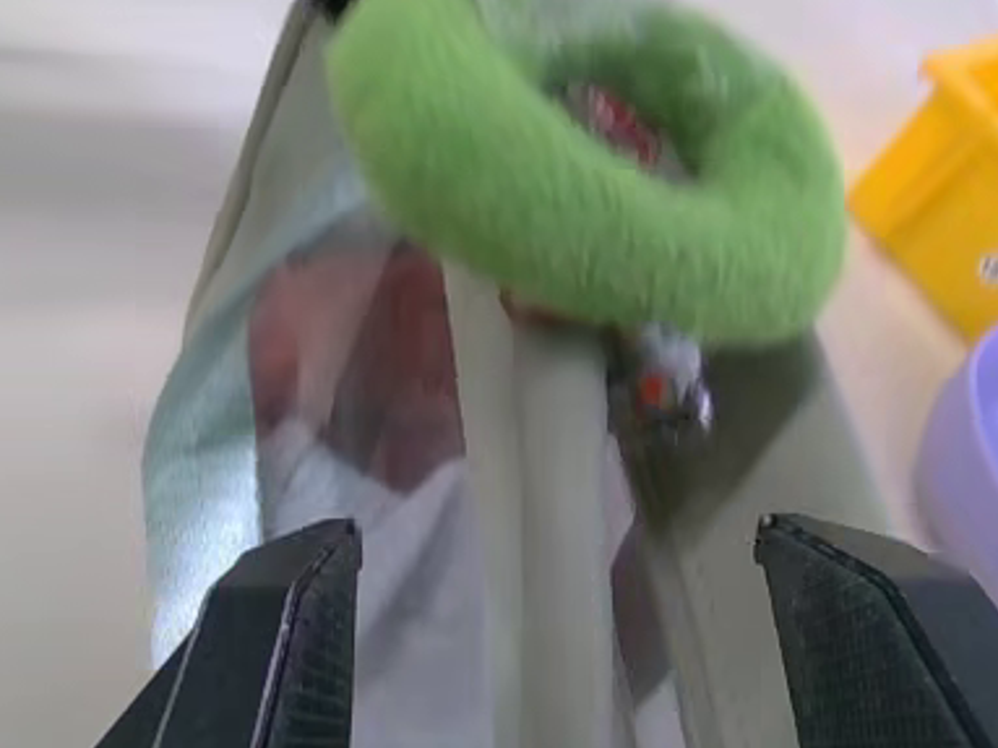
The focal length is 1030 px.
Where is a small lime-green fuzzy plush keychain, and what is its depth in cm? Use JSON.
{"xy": [472, 157], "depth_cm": 10.4}
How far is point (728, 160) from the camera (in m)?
0.123
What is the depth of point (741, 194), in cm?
12.0
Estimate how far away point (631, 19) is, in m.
0.125
